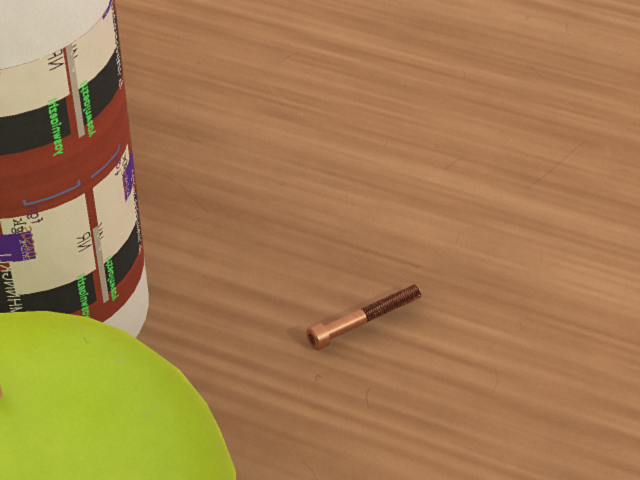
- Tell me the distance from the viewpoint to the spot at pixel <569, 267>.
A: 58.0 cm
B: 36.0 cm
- B
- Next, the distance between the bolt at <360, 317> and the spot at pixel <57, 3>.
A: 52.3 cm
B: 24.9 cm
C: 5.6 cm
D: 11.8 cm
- D
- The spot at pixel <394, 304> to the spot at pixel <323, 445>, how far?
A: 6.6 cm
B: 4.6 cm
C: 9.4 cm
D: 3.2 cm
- B
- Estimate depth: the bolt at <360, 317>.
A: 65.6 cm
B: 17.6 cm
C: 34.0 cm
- C
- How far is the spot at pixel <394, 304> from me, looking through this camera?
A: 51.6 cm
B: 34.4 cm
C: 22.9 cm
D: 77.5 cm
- B
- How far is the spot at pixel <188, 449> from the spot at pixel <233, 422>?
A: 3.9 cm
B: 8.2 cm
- B
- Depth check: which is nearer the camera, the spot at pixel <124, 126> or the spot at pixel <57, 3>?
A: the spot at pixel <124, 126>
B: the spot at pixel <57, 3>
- B
